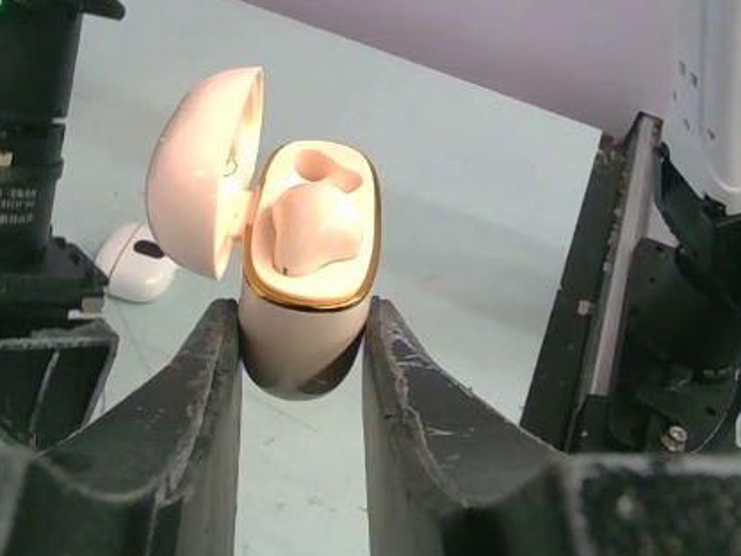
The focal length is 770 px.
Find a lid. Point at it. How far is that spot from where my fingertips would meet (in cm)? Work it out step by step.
Where the fingertips would meet: pixel (310, 314), depth ~ 14.9 cm
Lid: pixel (203, 159), depth ~ 11.8 cm
Forward = object depth - fingertip depth = 11.8 - 14.9 = -3.1 cm
Right of the fingertips ~ -1.6 cm
Down from the fingertips ~ -2.7 cm
Distance = sqrt(forward**2 + right**2 + down**2) = sqrt((-3.1)**2 + (-1.6)**2 + (-2.7)**2) = 4.4 cm
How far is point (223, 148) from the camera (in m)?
0.120
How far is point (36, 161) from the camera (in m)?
0.281
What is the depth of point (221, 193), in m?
0.118
